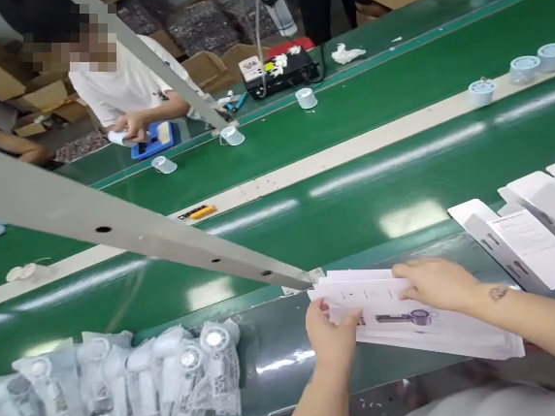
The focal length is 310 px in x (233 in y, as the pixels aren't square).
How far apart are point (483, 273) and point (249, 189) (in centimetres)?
61.2

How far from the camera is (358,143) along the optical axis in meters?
0.772

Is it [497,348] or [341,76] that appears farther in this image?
[341,76]

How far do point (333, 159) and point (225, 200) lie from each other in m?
0.333

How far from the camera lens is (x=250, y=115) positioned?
1050 mm

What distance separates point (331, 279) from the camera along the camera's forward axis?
0.565 meters

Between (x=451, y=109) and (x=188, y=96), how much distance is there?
729 mm

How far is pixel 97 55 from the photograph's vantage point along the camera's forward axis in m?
1.038

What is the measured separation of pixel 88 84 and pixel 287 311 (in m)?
1.227

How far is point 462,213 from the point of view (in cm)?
58.2

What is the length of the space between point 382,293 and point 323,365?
169 millimetres

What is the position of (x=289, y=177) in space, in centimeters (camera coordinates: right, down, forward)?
(3.8, -11.0, 83.3)

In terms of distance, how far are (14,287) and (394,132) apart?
1301 mm

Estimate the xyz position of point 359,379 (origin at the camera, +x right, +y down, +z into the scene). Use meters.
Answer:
(0.254, 0.695, 0.883)

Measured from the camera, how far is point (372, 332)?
1.700 ft

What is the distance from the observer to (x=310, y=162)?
0.811m

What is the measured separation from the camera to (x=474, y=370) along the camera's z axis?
2.909ft

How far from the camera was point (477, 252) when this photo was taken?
0.537 m

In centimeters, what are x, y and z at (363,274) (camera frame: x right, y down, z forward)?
(15.8, 16.1, 53.8)
